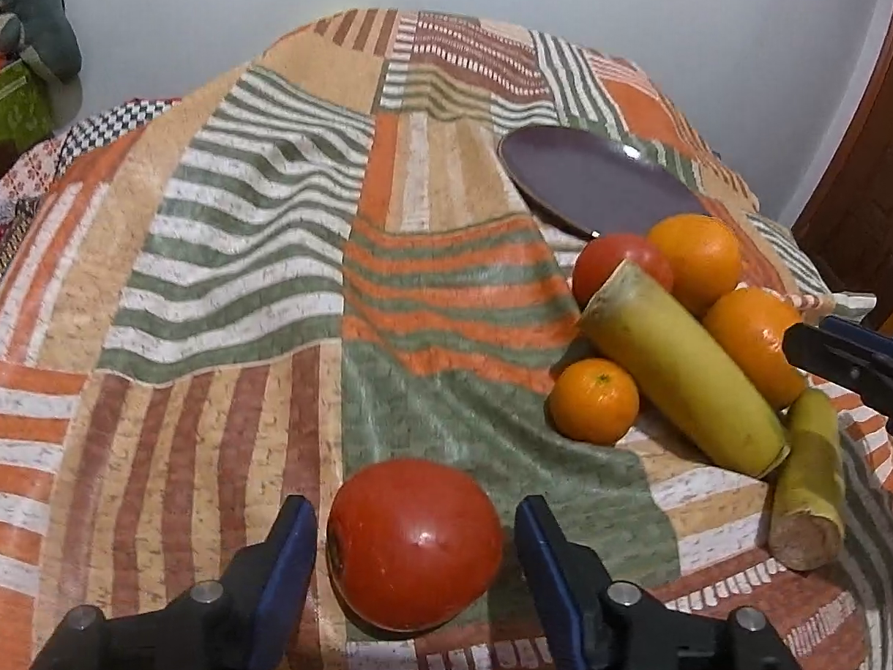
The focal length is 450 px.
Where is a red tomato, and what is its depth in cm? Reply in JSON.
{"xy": [413, 545], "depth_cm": 9.7}
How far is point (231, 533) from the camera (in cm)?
12.2
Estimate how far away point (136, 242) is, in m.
0.19
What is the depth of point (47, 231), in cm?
16.3
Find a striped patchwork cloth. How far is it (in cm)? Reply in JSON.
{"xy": [242, 269], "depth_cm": 19.3}
